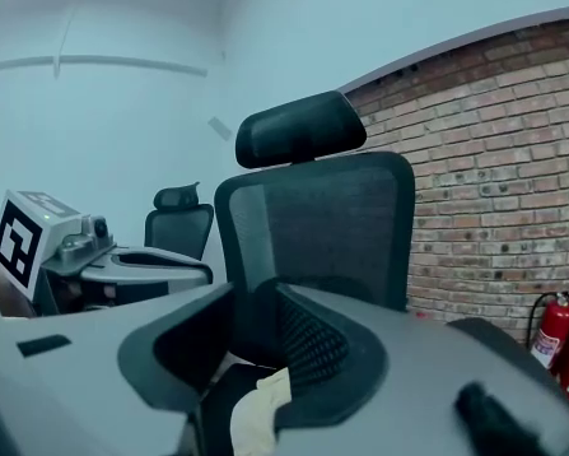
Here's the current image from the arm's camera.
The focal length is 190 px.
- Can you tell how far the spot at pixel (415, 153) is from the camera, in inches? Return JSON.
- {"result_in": 30.9}
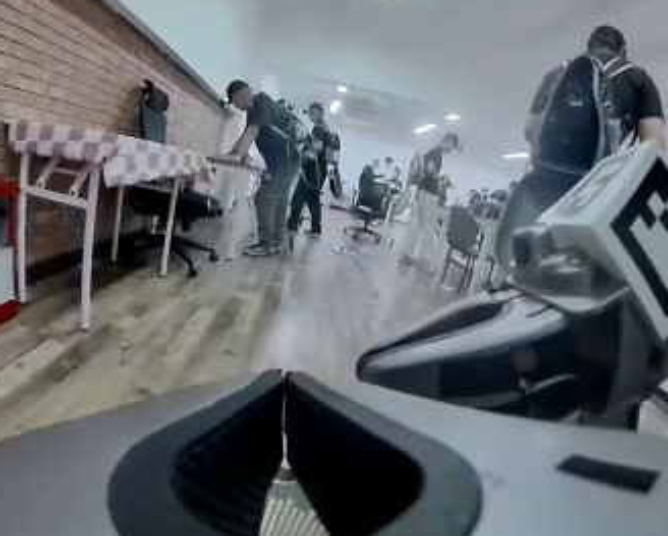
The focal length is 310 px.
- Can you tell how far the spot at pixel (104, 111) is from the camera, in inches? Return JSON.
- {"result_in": 50.5}
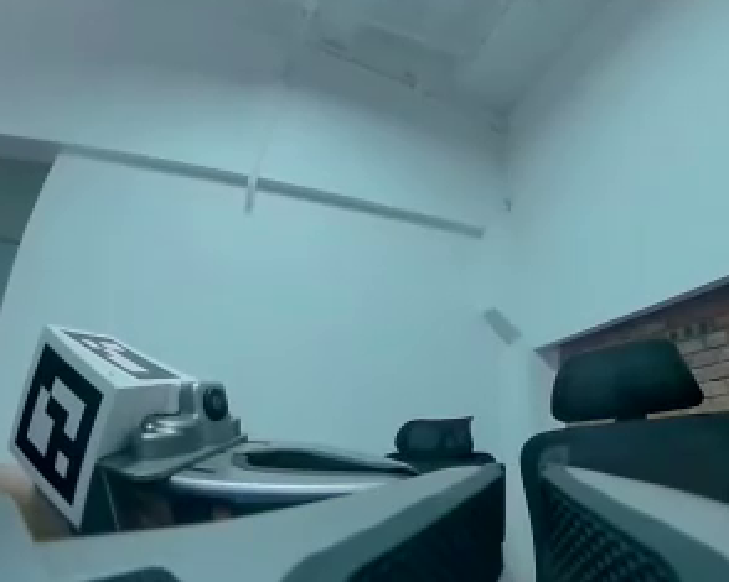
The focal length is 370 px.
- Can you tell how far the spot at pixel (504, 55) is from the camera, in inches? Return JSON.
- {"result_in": 79.3}
